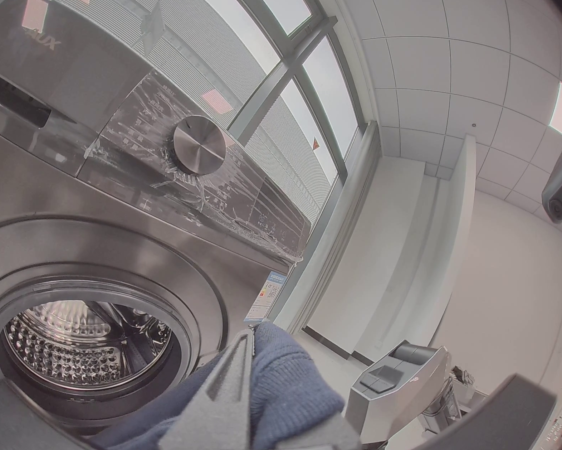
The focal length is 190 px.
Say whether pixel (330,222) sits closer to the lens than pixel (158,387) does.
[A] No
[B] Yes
A

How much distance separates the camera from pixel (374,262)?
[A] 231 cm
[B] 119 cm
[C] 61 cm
A

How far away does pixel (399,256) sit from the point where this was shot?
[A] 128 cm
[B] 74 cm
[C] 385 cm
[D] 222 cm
D

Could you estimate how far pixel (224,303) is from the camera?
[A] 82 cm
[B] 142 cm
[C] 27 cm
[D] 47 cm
C

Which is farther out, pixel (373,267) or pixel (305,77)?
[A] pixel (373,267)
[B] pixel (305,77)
A

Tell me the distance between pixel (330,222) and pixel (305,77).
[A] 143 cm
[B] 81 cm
A

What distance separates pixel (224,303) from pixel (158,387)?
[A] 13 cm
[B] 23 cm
B

